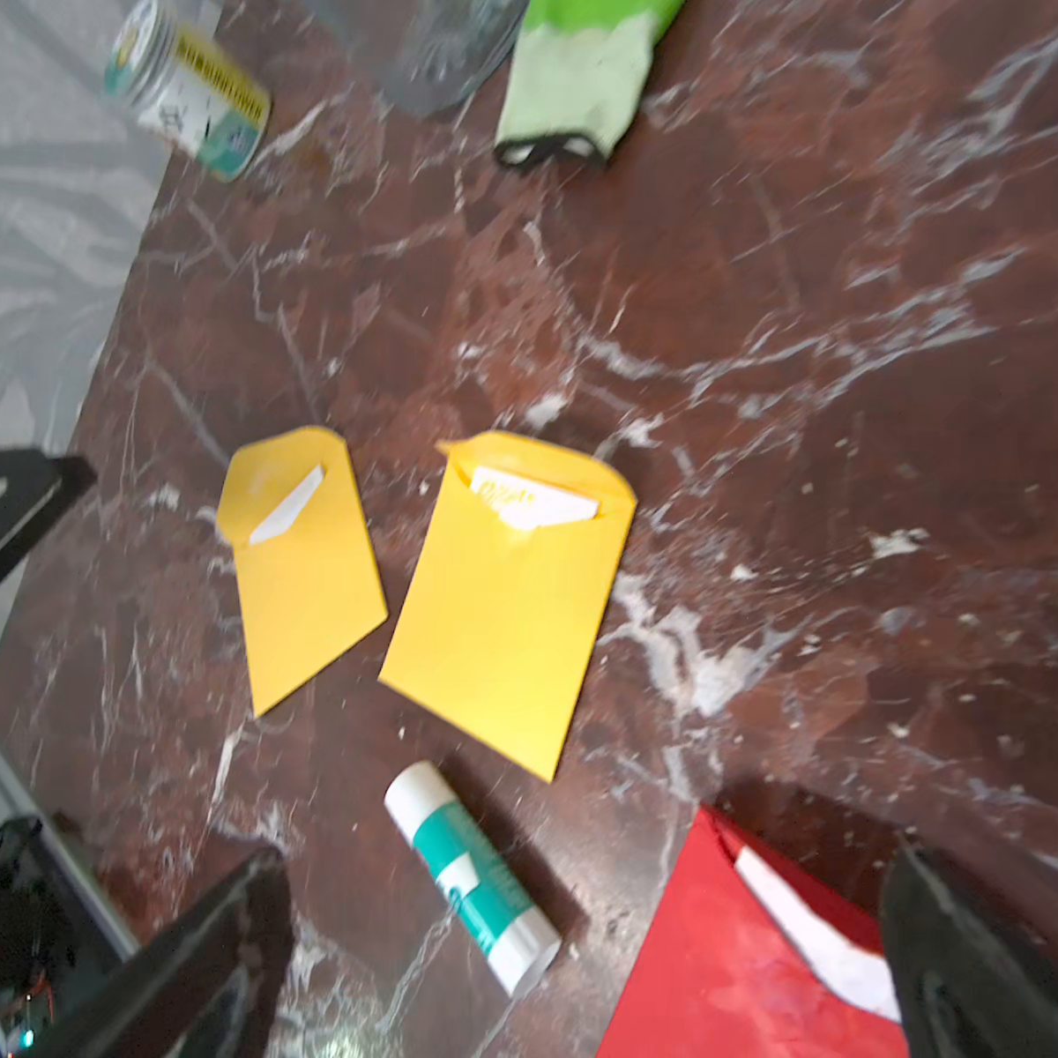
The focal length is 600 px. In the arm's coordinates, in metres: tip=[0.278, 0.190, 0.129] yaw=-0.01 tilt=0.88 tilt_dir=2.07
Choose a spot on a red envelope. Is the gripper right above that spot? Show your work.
Red envelope: pixel (727, 994)
Going straight down, the gripper lands at: (772, 790)
Error right in the image ≈ -0.017 m
Error up in the image ≈ -0.057 m
Image right, in the arm's axes = (cos(yaw), sin(yaw)) = (cos(-0.01), sin(-0.01)) = (1.000, -0.010)
Image up, in the arm's axes = (-sin(yaw), cos(yaw)) = (0.010, 1.000)
Move = error right · image right + error up · image up = -0.017 · (1.000, -0.010) + (-0.057) · (0.010, 1.000) = (-0.018, -0.057) m
Goal = tip + move = (0.278, 0.190) + (-0.018, -0.057) = (0.260, 0.133) m
Length of the move = √((-0.018)² + (-0.057)²) = 0.060 m
Lined up (within 0.02 m)? 0.060 ≥ 0.02, so no
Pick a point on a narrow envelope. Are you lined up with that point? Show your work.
Narrow envelope: pixel (492, 644)
Going straight down, the gripper lands at: (772, 790)
Error right in the image ≈ -0.119 m
Error up in the image ≈ 0.050 m
Image right, in the arm's axes = (cos(yaw), sin(yaw)) = (cos(-0.01), sin(-0.01)) = (1.000, -0.010)
Image up, in the arm's axes = (-sin(yaw), cos(yaw)) = (0.010, 1.000)
Move = error right · image right + error up · image up = -0.119 · (1.000, -0.010) + 0.050 · (0.010, 1.000) = (-0.118, 0.051) m
Goal = tip + move = (0.278, 0.190) + (-0.118, 0.051) = (0.160, 0.241) m
Length of the move = √((-0.118)² + 0.051²) = 0.129 m
Lined up (within 0.02 m)? 0.129 ≥ 0.02, so no
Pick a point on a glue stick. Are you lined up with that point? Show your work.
Glue stick: pixel (510, 927)
Going straight down, the gripper lands at: (772, 790)
Error right in the image ≈ -0.092 m
Error up in the image ≈ -0.047 m
Image right, in the arm's axes = (cos(yaw), sin(yaw)) = (cos(-0.01), sin(-0.01)) = (1.000, -0.010)
Image up, in the arm's axes = (-sin(yaw), cos(yaw)) = (0.010, 1.000)
Move = error right · image right + error up · image up = -0.092 · (1.000, -0.010) + (-0.047) · (0.010, 1.000) = (-0.092, -0.046) m
Goal = tip + move = (0.278, 0.190) + (-0.092, -0.046) = (0.186, 0.144) m
Length of the move = √((-0.092)² + (-0.046)²) = 0.103 m
Lined up (within 0.02 m)? 0.103 ≥ 0.02, so no
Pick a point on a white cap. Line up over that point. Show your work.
White cap: pixel (416, 795)
Going straight down, the gripper lands at: (772, 790)
Error right in the image ≈ -0.141 m
Error up in the image ≈ -0.009 m
Image right, in the arm's axes = (cos(yaw), sin(yaw)) = (cos(-0.01), sin(-0.01)) = (1.000, -0.010)
Image up, in the arm's axes = (-sin(yaw), cos(yaw)) = (0.010, 1.000)
Move = error right · image right + error up · image up = -0.141 · (1.000, -0.010) + (-0.009) · (0.010, 1.000) = (-0.141, -0.008) m
Goal = tip + move = (0.278, 0.190) + (-0.141, -0.008) = (0.137, 0.182) m
Length of the move = √((-0.141)² + (-0.008)²) = 0.141 m
Lined up to begin with (within 0.02 m)? 0.141 ≥ 0.02, so no
